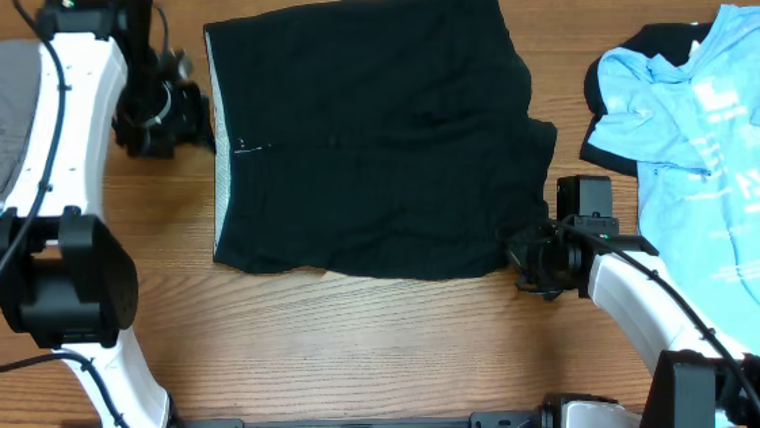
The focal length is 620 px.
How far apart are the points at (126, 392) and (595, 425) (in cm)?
46.0
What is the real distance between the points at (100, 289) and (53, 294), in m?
0.047
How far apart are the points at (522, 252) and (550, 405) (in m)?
0.194
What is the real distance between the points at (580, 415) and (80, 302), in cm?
50.6
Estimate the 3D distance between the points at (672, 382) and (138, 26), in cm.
54.7
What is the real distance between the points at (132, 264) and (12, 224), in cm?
11.1
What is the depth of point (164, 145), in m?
0.728
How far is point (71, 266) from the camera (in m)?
0.464
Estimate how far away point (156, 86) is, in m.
0.676
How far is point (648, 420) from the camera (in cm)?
46.8
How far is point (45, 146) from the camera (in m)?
0.492
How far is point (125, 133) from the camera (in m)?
0.723
